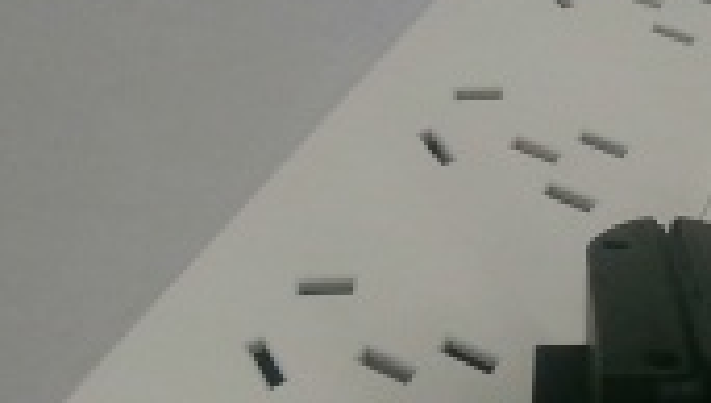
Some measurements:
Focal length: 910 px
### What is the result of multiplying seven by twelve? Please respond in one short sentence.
Seven multiplied by twelve is eighty-four.

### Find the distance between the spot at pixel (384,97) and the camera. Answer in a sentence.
I'd say 160 millimeters.

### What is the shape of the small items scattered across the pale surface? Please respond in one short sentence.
They are narrow, elongated rectangles.

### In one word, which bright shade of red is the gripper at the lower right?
Black

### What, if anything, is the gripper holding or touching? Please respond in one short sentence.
The gripper does not appear to be holding or touching any object.

